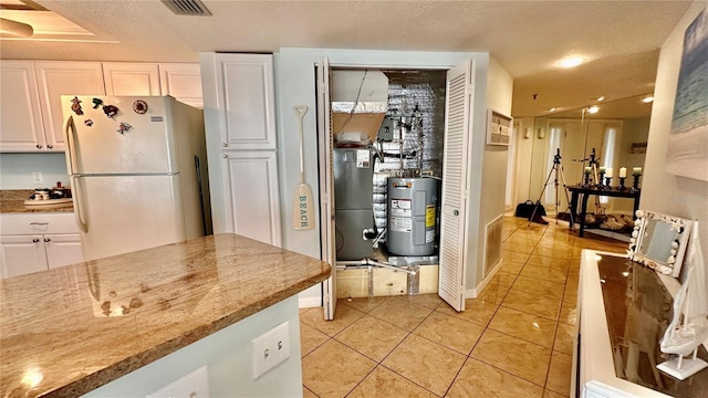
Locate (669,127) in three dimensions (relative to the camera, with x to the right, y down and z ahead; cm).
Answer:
(188, -43, 173)

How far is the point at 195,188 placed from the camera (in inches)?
95.5

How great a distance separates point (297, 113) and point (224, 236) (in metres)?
1.29

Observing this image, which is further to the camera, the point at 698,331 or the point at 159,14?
the point at 159,14

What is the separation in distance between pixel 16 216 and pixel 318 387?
277cm

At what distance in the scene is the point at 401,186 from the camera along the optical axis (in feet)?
9.02

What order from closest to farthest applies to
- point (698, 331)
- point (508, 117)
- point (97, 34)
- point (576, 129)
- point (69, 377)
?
point (69, 377), point (698, 331), point (97, 34), point (508, 117), point (576, 129)

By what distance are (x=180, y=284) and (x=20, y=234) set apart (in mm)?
2728

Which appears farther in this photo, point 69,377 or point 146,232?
point 146,232

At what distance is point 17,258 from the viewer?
237 cm

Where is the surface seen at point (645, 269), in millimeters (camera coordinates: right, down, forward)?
(1517, 366, 1510)

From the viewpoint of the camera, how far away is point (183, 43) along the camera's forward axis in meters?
2.12

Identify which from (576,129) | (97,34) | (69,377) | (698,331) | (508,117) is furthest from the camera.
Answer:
(576,129)

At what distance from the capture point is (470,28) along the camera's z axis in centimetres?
189

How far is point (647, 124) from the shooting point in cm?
434

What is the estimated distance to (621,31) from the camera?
1966 millimetres

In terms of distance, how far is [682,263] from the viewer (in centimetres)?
138

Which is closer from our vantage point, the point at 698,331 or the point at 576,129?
the point at 698,331

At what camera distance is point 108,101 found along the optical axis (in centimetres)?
197

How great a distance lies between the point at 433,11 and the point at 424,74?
1.33 m

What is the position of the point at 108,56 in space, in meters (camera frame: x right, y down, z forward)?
(-2.02, -1.17, 2.39)

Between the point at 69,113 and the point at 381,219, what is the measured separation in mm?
2697

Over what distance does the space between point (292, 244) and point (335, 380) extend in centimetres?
109
